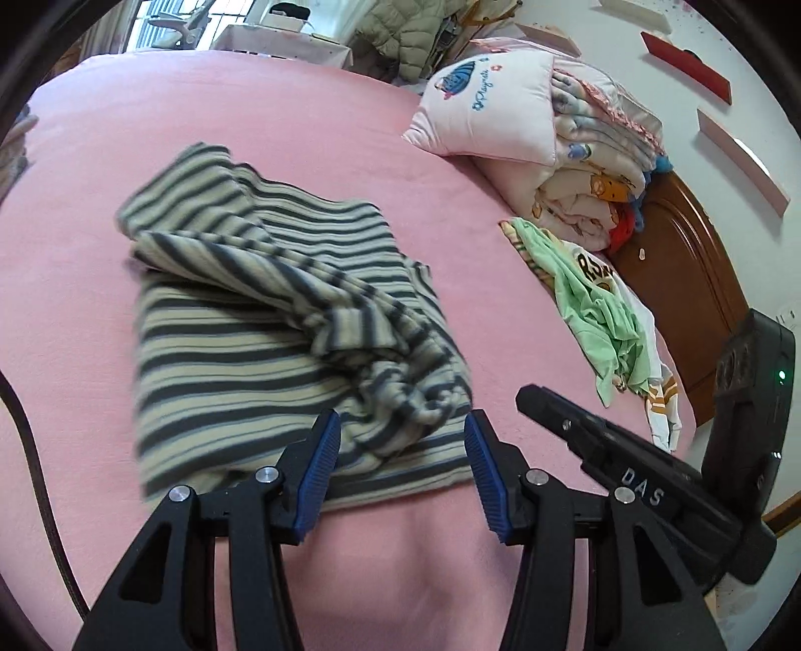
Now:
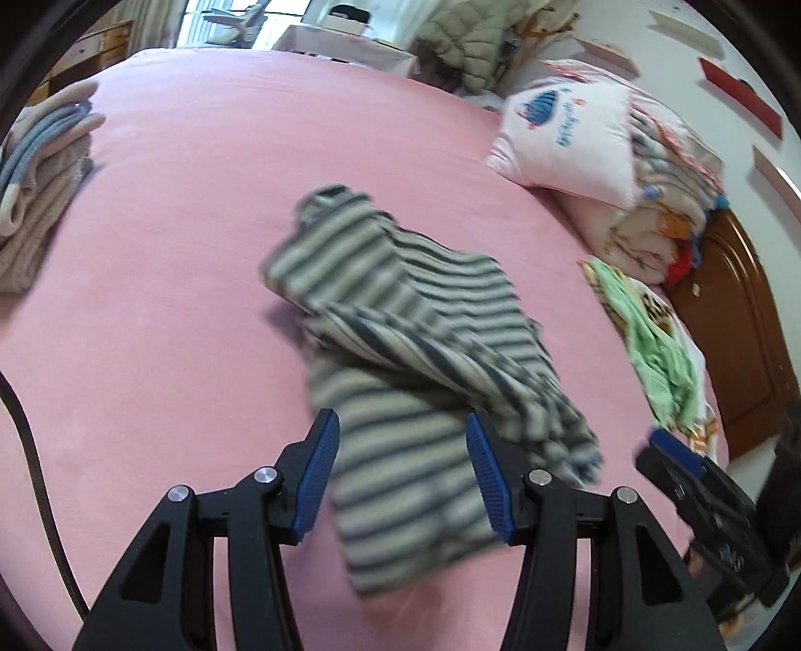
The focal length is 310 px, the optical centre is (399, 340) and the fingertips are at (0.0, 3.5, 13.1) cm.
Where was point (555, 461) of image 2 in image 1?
[380, 380]
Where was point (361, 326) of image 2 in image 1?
[163, 238]
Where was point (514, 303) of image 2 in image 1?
[390, 242]
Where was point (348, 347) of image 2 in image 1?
[155, 263]
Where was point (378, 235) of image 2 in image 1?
[222, 177]
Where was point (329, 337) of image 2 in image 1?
[142, 255]
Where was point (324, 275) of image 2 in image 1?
[162, 213]
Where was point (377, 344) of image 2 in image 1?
[172, 253]
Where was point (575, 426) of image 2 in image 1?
[422, 342]
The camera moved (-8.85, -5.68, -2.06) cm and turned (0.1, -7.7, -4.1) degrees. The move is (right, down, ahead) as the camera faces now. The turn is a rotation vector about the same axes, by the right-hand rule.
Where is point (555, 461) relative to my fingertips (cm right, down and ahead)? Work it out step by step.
Same point in image 1: (380, 380)
Lens distortion: too large to triangulate
Depth by eye ≈ 16.6 cm
Right of the camera ≈ 9.8 cm
Down from the camera ≈ 7.6 cm
Offset = (right, down, depth) - fingertips = (9.8, 7.6, 16.6) - (0.0, 3.5, 13.1) = (9.8, 4.1, 3.5) cm
Between the fingers? no
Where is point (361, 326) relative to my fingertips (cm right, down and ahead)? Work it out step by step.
Same point in image 1: (163, 238)
Lens distortion: too large to triangulate
Depth by eye ≈ 16.7 cm
Right of the camera = (x - centre x) × depth / focal length = (361 - 399) × 16.7 / 310 = -2.0 cm
Down from the camera = (y - centre y) × depth / focal length = (326 - 340) × 16.7 / 310 = -0.8 cm
Offset = (right, down, depth) - fingertips = (-2.0, -0.8, 16.7) - (0.0, 3.5, 13.1) = (-2.0, -4.3, 3.6) cm
Between the fingers? no
